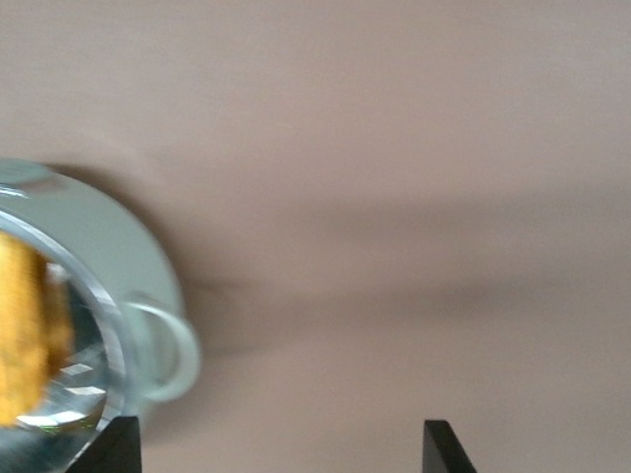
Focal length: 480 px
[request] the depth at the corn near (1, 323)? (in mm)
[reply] The corn near (1, 323) sits about 339 mm away.
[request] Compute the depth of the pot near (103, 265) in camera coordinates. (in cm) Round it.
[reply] Its depth is about 31 cm.
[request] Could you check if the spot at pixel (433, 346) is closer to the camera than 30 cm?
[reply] no
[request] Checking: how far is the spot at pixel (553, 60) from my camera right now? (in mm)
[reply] Depth: 397 mm.
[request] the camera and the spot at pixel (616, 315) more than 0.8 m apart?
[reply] no
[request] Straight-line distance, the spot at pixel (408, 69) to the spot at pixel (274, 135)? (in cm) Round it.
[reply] approx 12 cm
